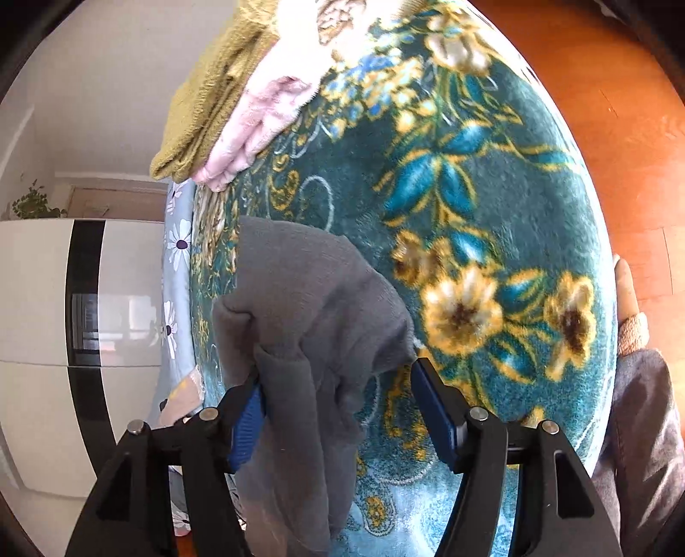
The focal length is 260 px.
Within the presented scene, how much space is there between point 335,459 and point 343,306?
8.9 centimetres

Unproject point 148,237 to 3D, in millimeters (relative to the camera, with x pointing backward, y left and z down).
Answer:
(-1531, 1437, -425)

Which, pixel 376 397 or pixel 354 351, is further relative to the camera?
pixel 376 397

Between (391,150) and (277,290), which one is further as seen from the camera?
(391,150)

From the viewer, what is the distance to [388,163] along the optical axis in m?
0.143

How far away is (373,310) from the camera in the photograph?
121mm

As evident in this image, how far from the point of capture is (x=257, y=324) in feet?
0.364

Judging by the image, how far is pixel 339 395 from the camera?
0.427ft

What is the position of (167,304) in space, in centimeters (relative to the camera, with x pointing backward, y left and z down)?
(-72.2, 57.0, 3.3)

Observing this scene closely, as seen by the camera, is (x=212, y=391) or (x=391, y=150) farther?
(x=212, y=391)

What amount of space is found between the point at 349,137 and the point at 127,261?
6.533 ft

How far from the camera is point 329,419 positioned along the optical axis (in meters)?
0.128

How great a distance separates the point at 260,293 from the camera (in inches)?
4.37

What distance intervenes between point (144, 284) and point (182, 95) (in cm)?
170.1

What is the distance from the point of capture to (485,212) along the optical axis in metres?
0.103

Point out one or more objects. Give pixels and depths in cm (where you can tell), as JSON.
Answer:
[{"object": "yellow towel", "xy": [201, 112], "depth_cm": 20.3}, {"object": "floor", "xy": [621, 129]}, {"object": "pink cloth", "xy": [261, 124], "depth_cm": 22.7}]

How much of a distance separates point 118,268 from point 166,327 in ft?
4.049

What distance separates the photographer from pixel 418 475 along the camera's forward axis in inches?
4.82
